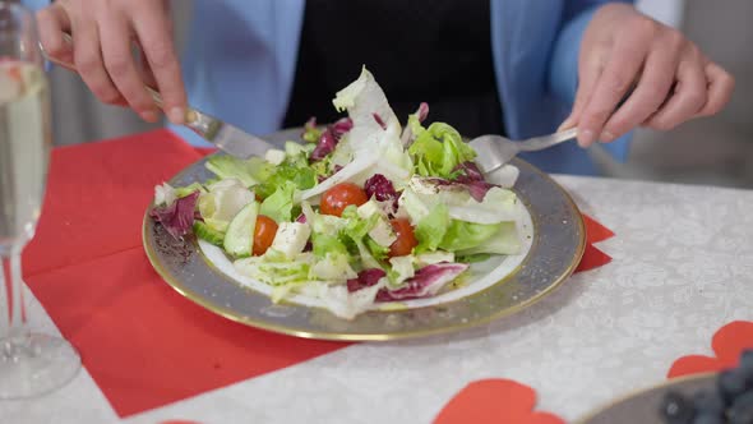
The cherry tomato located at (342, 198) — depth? 0.753 metres.
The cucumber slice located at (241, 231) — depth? 0.742 metres.
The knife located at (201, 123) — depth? 0.816 metres.
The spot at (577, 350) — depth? 0.682 metres.
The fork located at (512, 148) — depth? 0.843 metres.
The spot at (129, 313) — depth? 0.707 metres.
